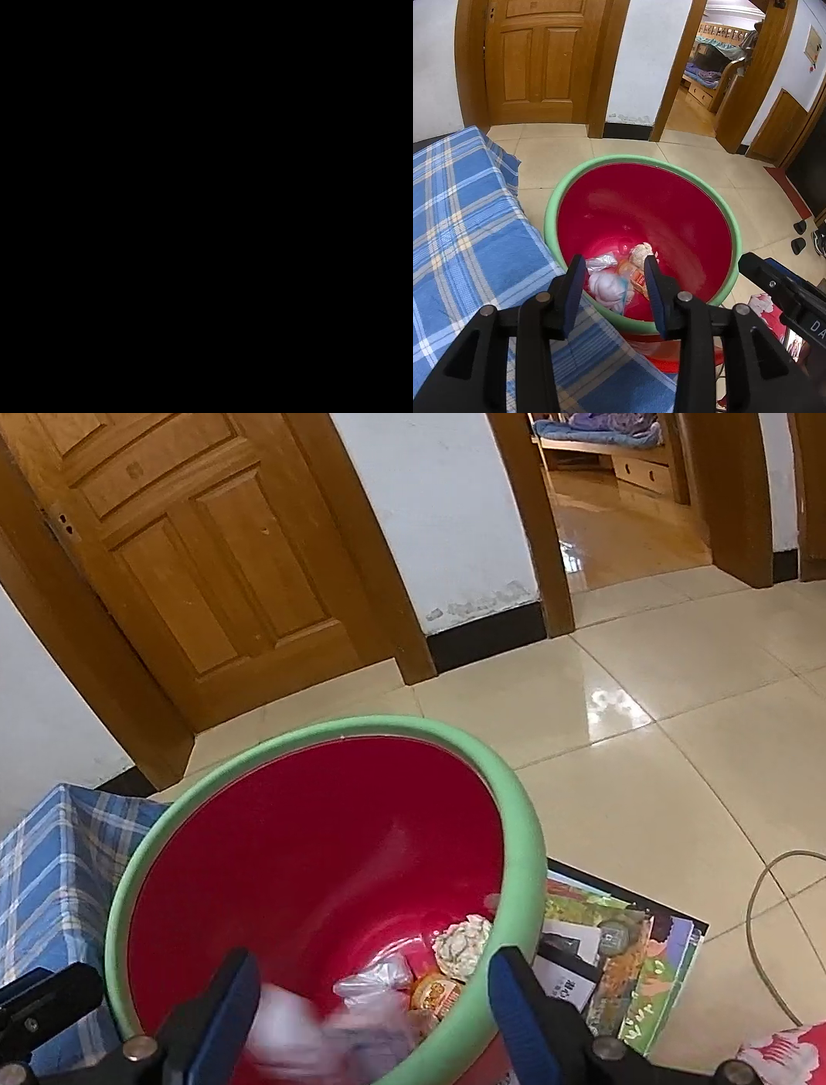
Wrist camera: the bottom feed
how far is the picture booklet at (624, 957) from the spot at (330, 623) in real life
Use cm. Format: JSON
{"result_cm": 130.8}

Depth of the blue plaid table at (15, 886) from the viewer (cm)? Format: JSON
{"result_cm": 27.3}

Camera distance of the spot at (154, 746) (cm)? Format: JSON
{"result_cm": 135.0}

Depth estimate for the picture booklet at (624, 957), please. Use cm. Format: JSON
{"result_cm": 36.1}

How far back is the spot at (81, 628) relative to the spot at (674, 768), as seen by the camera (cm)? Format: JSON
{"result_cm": 28.4}

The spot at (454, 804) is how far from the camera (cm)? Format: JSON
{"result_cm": 28.8}

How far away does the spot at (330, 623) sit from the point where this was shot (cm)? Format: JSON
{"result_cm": 144.9}

